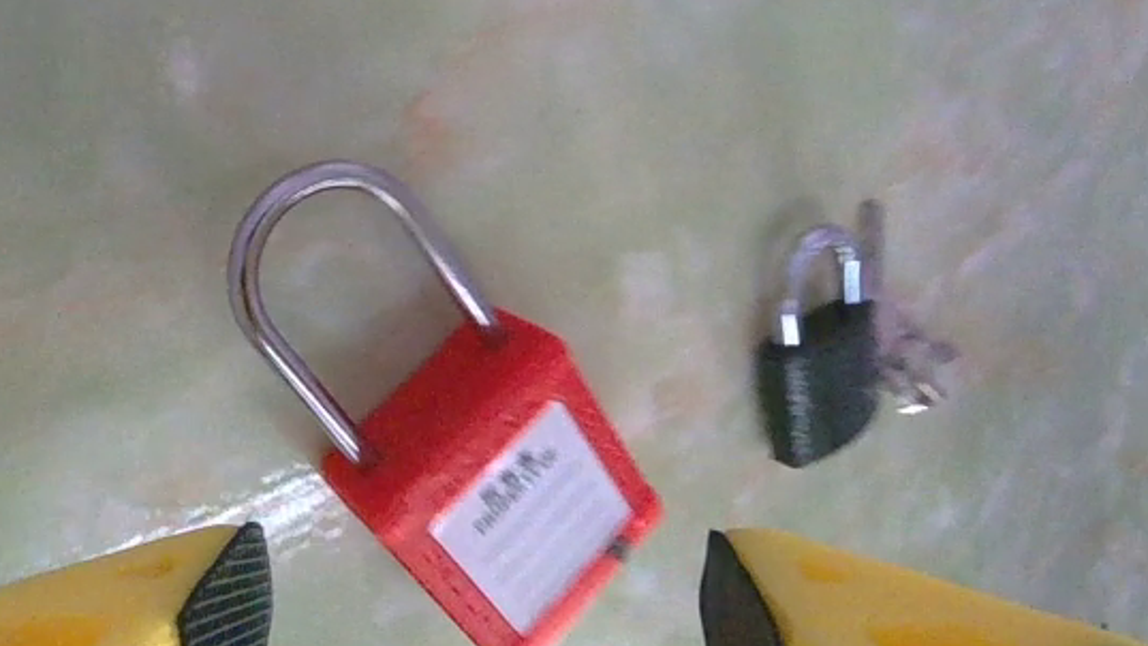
1. Does the small black padlock located at (821, 366) fail to be nearer the camera than the curved silver metal shackle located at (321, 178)?
Yes.
2. To guide a person at the camera from the red padlock located at (492, 478) to the small black padlock located at (821, 366), do I say go left or right?
Right.
3. If the small black padlock located at (821, 366) and the red padlock located at (492, 478) were packed into a tray keeping their left-to-right order from the photo, which end would the red padlock located at (492, 478) go in, left or right?
Left.
4. Suppose someone stood far beyond both objects, looking straight back toward the camera. Which would be nearer to them, the small black padlock located at (821, 366) or the curved silver metal shackle?
The small black padlock.
5. If pixel rows were numbered from the bottom of the photo upward, which of the small black padlock located at (821, 366) or the curved silver metal shackle would sit on a lower-numbered row?
The small black padlock.
